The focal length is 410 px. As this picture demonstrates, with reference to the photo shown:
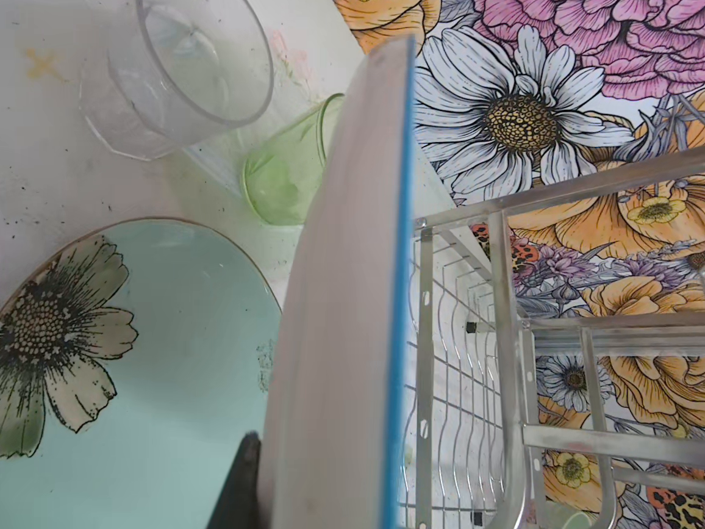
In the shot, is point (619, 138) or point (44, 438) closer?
point (44, 438)

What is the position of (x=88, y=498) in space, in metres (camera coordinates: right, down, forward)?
(-0.133, 0.109, 0.200)

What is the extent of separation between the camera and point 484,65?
0.54 m

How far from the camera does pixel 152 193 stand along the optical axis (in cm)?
24.7

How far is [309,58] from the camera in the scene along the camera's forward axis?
41.5cm

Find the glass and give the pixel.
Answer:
[190, 62]

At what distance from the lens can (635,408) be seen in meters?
0.90

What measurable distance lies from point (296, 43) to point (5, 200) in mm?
309

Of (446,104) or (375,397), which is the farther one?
(446,104)

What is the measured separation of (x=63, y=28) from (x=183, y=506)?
0.27 meters

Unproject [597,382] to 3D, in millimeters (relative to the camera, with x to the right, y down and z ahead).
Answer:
(285, 128, 553)

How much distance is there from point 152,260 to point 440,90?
0.48 meters

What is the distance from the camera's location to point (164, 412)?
238 millimetres

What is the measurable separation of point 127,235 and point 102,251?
0.02 m

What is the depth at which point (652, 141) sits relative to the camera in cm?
59.6

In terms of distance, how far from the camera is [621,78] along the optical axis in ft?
1.75

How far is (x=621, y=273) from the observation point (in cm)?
81.9

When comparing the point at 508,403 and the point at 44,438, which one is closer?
the point at 44,438
